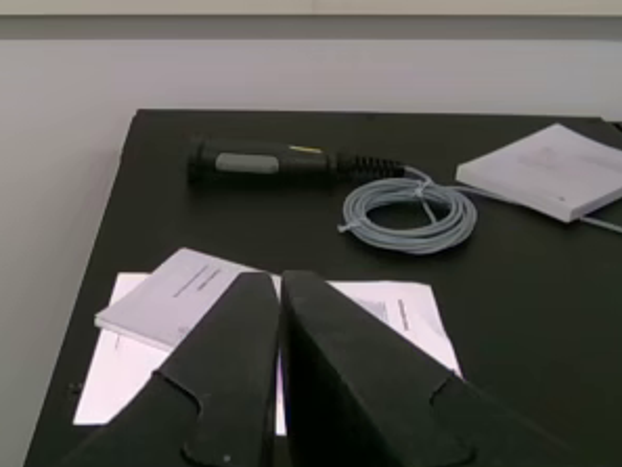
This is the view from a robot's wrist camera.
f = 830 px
The surface at 61,248 lies at a distance from the surface at 480,36 of about 60.9 centimetres.
The surface at 170,89 lies at a distance from the surface at 45,231 of about 26.2 centimetres.
The surface at 19,231 lies at a distance from the surface at 57,254 of about 6.0 centimetres.
Relative to the camera, the surface at 45,231 sits at a depth of 107.4 centimetres.
From where the picture was taken, the surface at 480,36 is about 104.9 centimetres away.
The z-distance from the camera to the surface at 225,438 is 6.3 centimetres.
The camera is separated from the surface at 19,231 by 106.8 centimetres.
The distance between the camera and the surface at 57,254 comes out to 109.1 centimetres.
